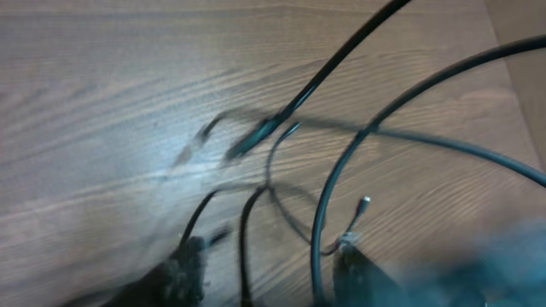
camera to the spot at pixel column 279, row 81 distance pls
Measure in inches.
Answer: Roughly 17.2 inches
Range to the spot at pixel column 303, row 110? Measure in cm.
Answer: Roughly 44.6 centimetres
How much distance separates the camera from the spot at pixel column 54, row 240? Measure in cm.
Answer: Roughly 29.0 centimetres
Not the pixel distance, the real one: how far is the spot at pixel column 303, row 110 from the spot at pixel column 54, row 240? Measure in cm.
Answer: Roughly 35.8 centimetres
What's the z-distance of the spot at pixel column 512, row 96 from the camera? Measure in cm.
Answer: Roughly 72.6 centimetres
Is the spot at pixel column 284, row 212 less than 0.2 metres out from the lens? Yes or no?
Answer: No
